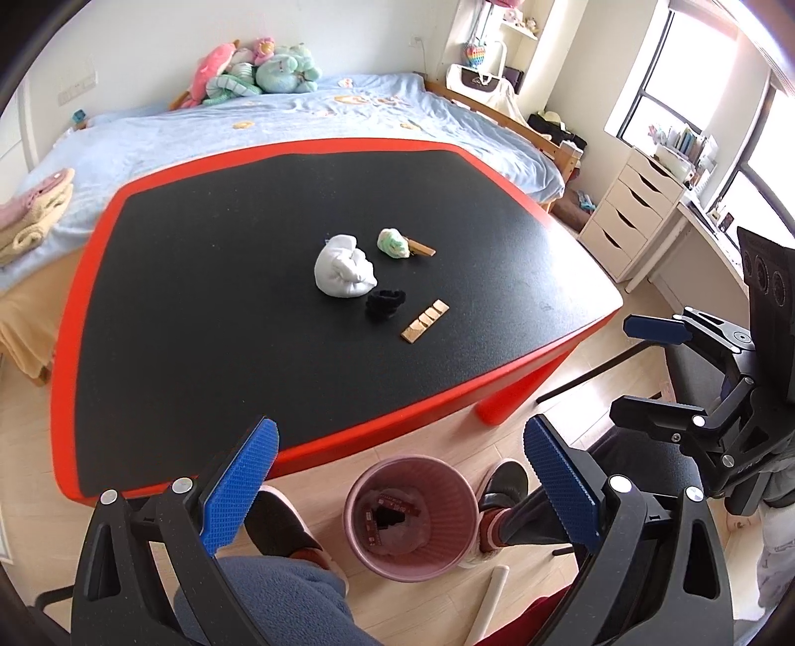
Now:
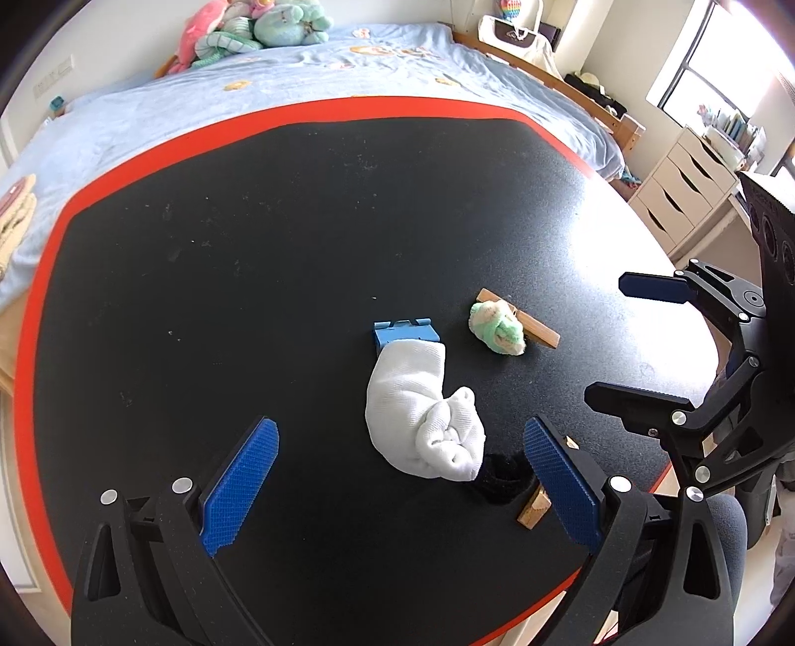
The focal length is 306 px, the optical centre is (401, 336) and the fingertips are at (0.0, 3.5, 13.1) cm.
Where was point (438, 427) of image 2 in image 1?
[345, 257]
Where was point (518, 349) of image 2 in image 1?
[405, 254]
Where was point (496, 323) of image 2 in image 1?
[390, 239]
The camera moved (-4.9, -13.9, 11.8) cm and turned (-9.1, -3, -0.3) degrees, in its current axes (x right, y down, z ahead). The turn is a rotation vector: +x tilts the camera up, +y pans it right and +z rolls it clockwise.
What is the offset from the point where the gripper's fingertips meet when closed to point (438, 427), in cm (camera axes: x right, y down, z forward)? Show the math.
Match in image 1: (345, 257)
Lens distortion: small
With the camera's turn undone = (345, 257) rotated by (9.1, 3, 0.3) degrees = (359, 203)
Disparity in y = 203 - 427 = -224 px
Pixels from centre = 203 - 336 = -133 px
Depth = (focal length * move down - pixels from centre * move ahead) / disparity = (306 * (-13.9) - (-133) * 11.8) / (-224) = (-4253.4 - (-1569.4)) / (-224) = -2684 / (-224) = 12.0 cm
Right of the camera = (x - centre x) * depth / focal length = (438 - 401) * 12.0 / 306 = 1.5 cm
Down from the camera = (y - centre y) * depth / focal length = (427 - 336) * 12.0 / 306 = 3.6 cm
From the fingertips = (right, down, depth) - fingertips = (1.5, 3.6, 12.0) - (0.0, 3.5, 13.1) = (1.5, 0.1, -1.1) cm
Between the fingers? yes
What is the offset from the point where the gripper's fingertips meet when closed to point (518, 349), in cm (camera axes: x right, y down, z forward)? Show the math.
Match in image 1: (405, 254)
Lens distortion: small
With the camera's turn undone = (405, 254) rotated by (9.1, 3, 0.3) degrees = (422, 199)
Disparity in y = 199 - 349 = -150 px
Pixels from centre = 199 - 336 = -137 px
Depth = (focal length * move down - pixels from centre * move ahead) / disparity = (306 * (-13.9) - (-137) * 11.8) / (-150) = (-4253.4 - (-1616.6)) / (-150) = -2636.8 / (-150) = 17.6 cm
Right of the camera ≈ 7.1 cm
Down from the camera ≈ 0.8 cm
From the fingertips = (right, down, depth) - fingertips = (7.1, 0.8, 17.6) - (0.0, 3.5, 13.1) = (7.1, -2.7, 4.5) cm
Between the fingers? no
